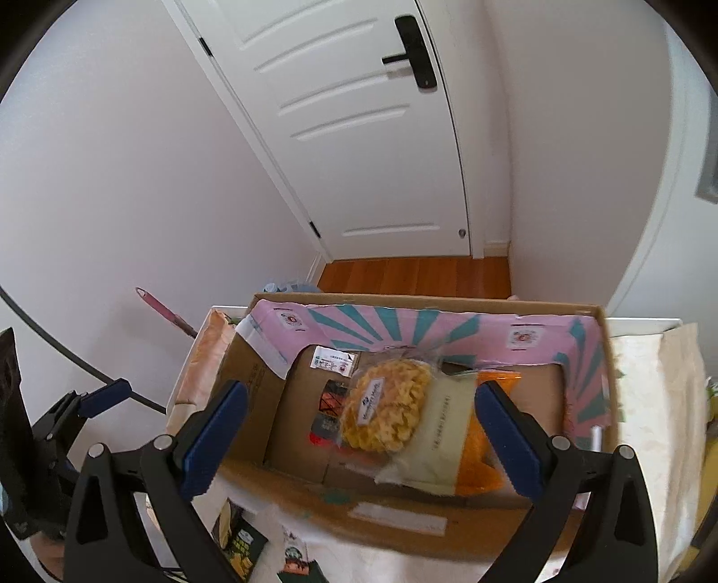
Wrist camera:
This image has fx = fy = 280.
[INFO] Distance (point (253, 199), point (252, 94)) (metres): 0.46
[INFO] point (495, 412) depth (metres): 0.09
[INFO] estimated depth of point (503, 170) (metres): 0.83
